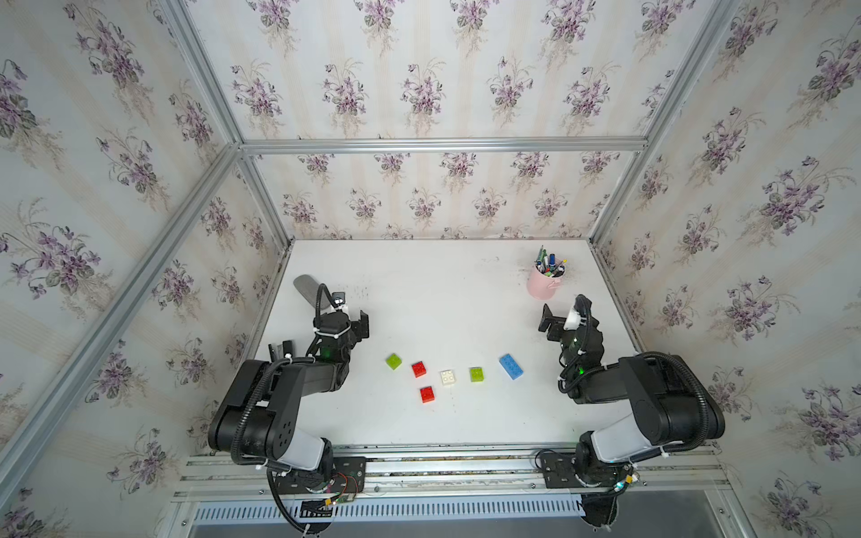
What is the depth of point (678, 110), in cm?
87.4
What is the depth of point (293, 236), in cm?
123.4
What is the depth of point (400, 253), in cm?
121.6
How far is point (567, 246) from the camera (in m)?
1.24
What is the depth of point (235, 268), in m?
0.96
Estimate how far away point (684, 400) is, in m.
0.46
